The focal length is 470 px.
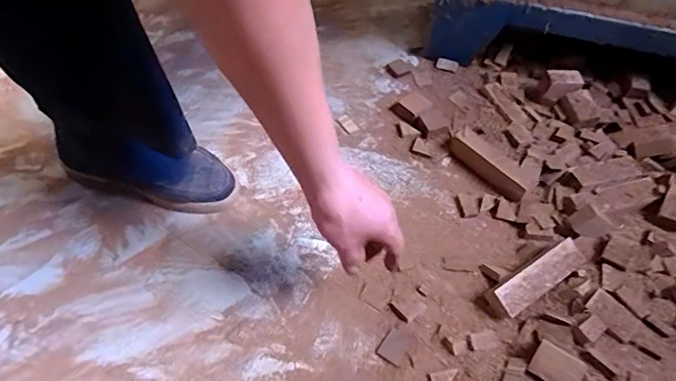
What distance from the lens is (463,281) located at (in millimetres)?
608

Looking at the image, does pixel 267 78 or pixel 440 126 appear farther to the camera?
pixel 440 126

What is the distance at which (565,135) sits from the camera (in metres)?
0.746

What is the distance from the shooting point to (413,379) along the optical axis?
0.526m

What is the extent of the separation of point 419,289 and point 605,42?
1.656 feet

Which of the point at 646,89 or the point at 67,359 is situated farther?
the point at 646,89

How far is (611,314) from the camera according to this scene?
55.0 cm

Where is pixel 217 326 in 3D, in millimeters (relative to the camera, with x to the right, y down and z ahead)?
(-142, 160, 559)

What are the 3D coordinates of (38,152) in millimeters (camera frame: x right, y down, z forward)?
(-449, -57, 711)

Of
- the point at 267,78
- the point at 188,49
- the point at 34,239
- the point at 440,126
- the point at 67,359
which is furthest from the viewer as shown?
the point at 188,49

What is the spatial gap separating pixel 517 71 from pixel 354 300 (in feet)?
1.709

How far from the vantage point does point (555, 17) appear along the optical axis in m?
0.744

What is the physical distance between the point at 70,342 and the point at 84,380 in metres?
0.049

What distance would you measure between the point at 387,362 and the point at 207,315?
0.218m

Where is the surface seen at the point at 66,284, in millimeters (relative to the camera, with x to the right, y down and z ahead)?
(-336, 116, 586)

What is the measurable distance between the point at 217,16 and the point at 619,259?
0.555 m

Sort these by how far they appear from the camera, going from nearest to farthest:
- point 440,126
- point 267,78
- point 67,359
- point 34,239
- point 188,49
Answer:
point 267,78, point 67,359, point 34,239, point 440,126, point 188,49

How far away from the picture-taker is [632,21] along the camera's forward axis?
0.720m

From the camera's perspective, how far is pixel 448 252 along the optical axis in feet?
2.092

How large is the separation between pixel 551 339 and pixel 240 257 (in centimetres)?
38.5

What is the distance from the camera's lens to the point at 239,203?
2.181 ft

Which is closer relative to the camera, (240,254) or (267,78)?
(267,78)

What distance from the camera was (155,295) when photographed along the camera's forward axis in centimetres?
57.9
